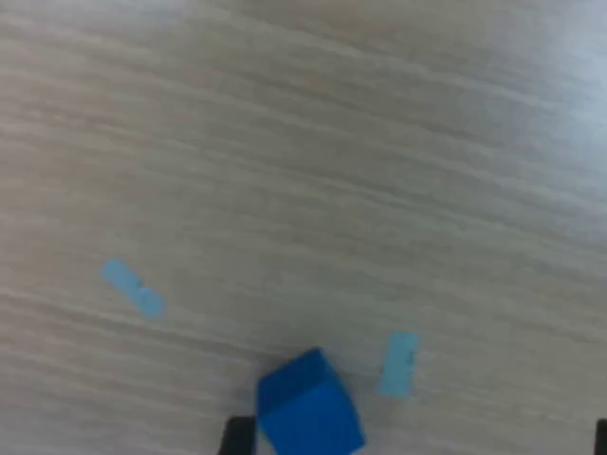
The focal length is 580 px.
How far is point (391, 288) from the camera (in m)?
0.196
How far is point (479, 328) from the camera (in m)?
0.200
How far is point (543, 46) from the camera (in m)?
0.182
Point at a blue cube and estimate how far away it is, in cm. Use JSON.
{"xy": [306, 412], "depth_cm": 17.7}
